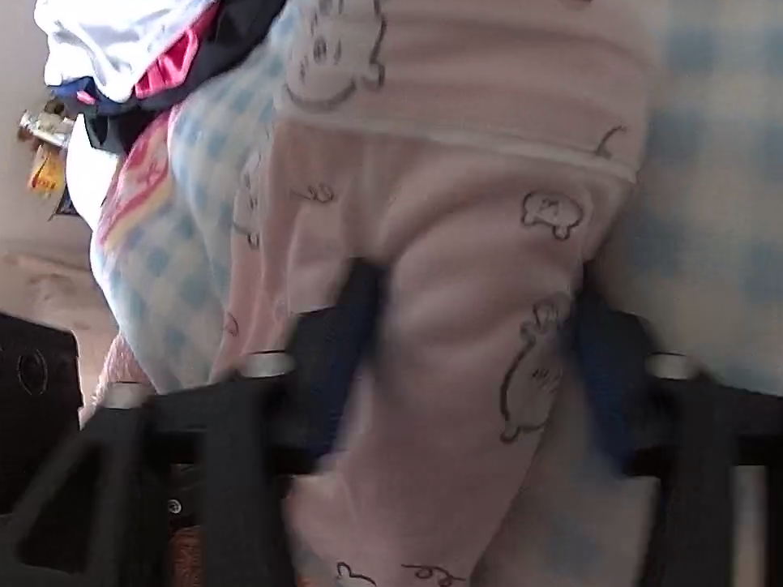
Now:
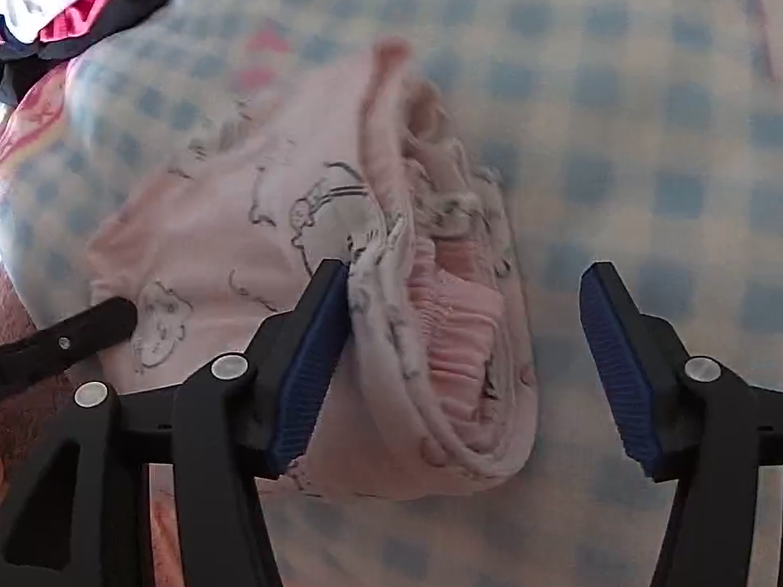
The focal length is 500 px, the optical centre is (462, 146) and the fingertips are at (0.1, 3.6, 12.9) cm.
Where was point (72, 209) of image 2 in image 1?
[184, 279]
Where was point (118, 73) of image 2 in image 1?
[215, 131]
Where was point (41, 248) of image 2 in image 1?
[157, 321]
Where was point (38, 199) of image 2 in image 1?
[149, 269]
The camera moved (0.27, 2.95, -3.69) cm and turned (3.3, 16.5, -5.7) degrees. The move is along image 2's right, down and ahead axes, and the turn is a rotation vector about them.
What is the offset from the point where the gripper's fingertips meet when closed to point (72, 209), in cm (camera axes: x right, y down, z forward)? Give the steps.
Same point in image 1: (184, 279)
Lens distortion: too large to triangulate
Depth ~ 20.3 cm
Right of the camera ~ -20.6 cm
Down from the camera ~ 3.3 cm
Offset = (right, down, depth) - fingertips = (-20.6, 3.3, 20.3) - (0.1, 3.6, 12.9) = (-20.7, -0.3, 7.4) cm
Between the fingers? no
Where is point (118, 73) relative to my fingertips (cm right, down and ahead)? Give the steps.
Same point in image 1: (215, 131)
Lens distortion: too large to triangulate
Depth ~ 23.1 cm
Right of the camera ~ -19.4 cm
Down from the camera ~ -4.1 cm
Offset = (right, down, depth) - fingertips = (-19.4, -4.1, 23.1) - (0.1, 3.6, 12.9) = (-19.5, -7.7, 10.2) cm
Between the fingers? no
